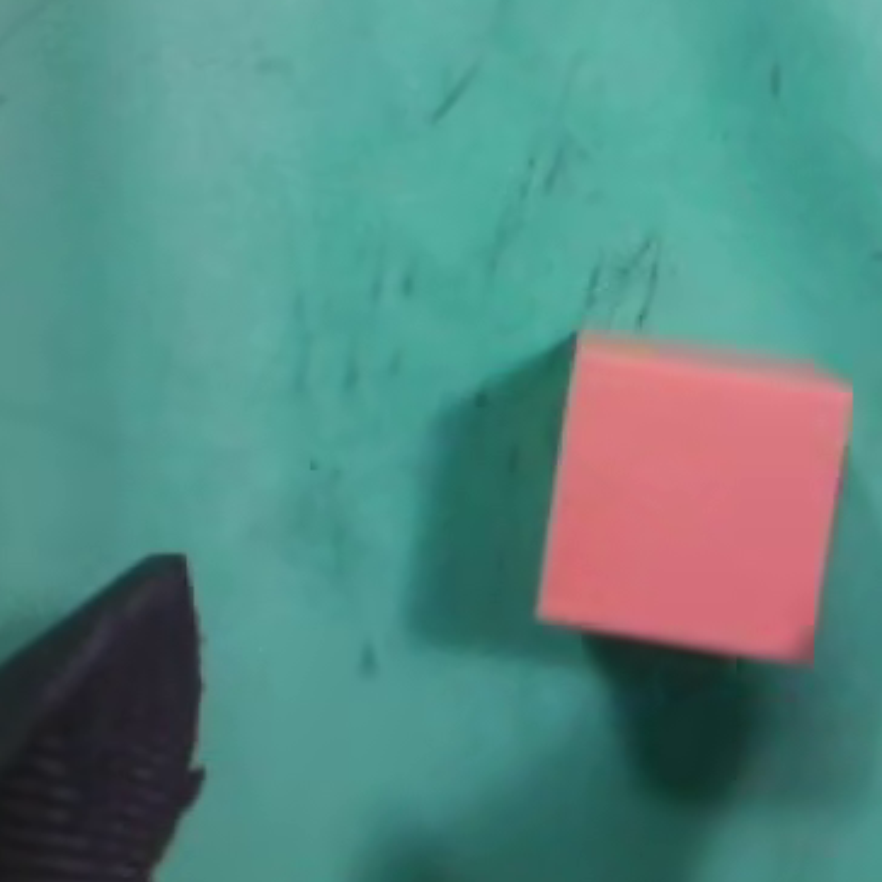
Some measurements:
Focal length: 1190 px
Euclidean distance to the cube block located at (696, 497) from fingertips: 0.02 m.
